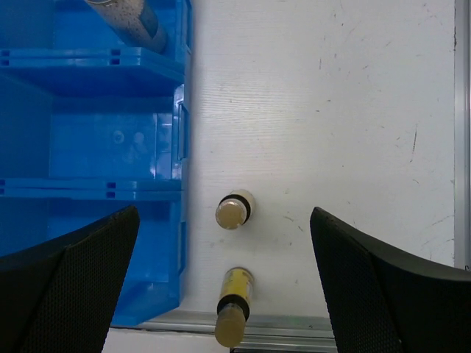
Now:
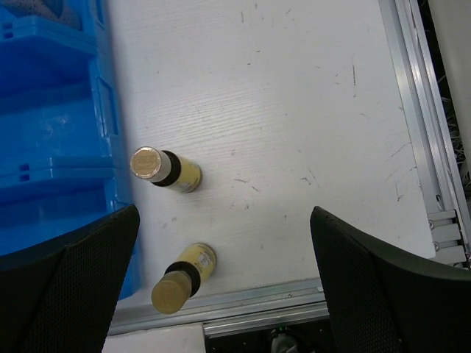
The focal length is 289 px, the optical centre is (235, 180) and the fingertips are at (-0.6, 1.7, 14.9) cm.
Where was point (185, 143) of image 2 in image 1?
[245, 174]
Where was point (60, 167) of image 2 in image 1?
[142, 190]
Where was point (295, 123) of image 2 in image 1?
[349, 176]
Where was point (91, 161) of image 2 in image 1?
[166, 185]
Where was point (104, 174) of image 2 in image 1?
[173, 197]
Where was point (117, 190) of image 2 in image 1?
[181, 213]
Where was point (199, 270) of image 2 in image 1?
[248, 304]
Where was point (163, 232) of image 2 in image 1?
[209, 251]
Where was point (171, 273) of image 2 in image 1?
[231, 310]
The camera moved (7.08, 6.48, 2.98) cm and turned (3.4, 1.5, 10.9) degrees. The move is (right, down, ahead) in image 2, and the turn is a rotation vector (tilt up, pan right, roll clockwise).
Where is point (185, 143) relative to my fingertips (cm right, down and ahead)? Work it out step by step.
Same point in image 1: (245, 174)
Lens distortion: small
Without the rotation = (245, 174) rotated by (-3.4, -1.5, -10.9) degrees = (238, 190)
Disparity in x = 238 − 185 = 53 px
Pixels from centre = 238 − 235 = 3 px
Depth = (focal length × move right − pixels from centre × move ahead) / disparity = (289 × 7.08 − 3 × 2.98) / 53 = (2046.12 − 8.94) / 53 = 2037.18 / 53 = 38.4 cm
Right of the camera = (x − centre x) × depth / focal length = (185 − 235) × 38.4 / 289 = -6.6 cm
Down from the camera = (y − centre y) × depth / focal length = (143 − 180) × 38.4 / 289 = -4.9 cm
From the fingertips = (right, down, depth) − fingertips = (-6.6, -4.9, 38.4) − (-0.6, 1.7, 14.9) = (-6.0, -6.6, 23.5) cm
Between the fingers? no
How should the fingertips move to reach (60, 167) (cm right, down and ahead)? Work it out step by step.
Same point in image 1: (142, 190)
Lens distortion: small
Without the rotation = (142, 190) rotated by (-3.4, -1.5, -10.9) degrees = (138, 226)
Disparity in x = 138 − 60 = 78 px
Pixels from centre = 138 − 235 = -97 px
Depth = (focal length × move right − pixels from centre × move ahead) / disparity = (289 × 7.08 − (-97) × 2.98) / 78 = (2046.12 − (-289.06)) / 78 = 2335.18 / 78 = 29.9 cm
Right of the camera ≈ -18.3 cm
Down from the camera ≈ -1.4 cm
From the fingertips = (right, down, depth) − fingertips = (-18.3, -1.4, 29.9) − (-0.6, 1.7, 14.9) = (-17.7, -3.1, 15.0) cm
Between the fingers? no
